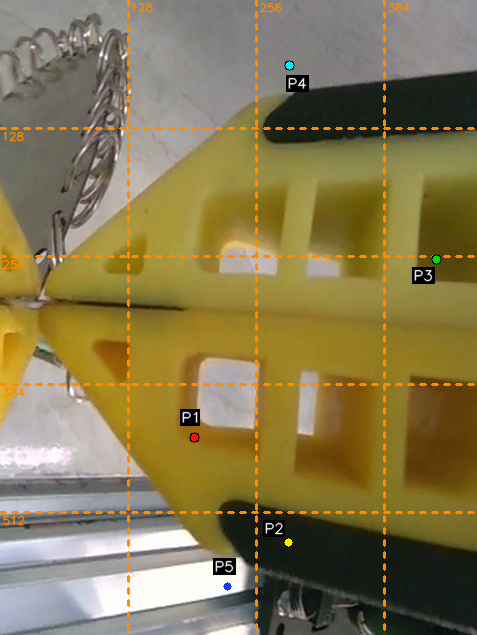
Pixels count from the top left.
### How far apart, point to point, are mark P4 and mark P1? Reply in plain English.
Roughly 10.8 inches in a straight line.

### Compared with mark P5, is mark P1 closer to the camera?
Yes

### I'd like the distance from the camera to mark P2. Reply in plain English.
Approximately 2.2 inches.

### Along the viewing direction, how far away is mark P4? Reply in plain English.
11.6 inches from the camera.

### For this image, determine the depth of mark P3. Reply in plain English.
Mark P3 sits about 2.6 inches away.

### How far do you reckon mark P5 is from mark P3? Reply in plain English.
The distance is about 11.5 inches.

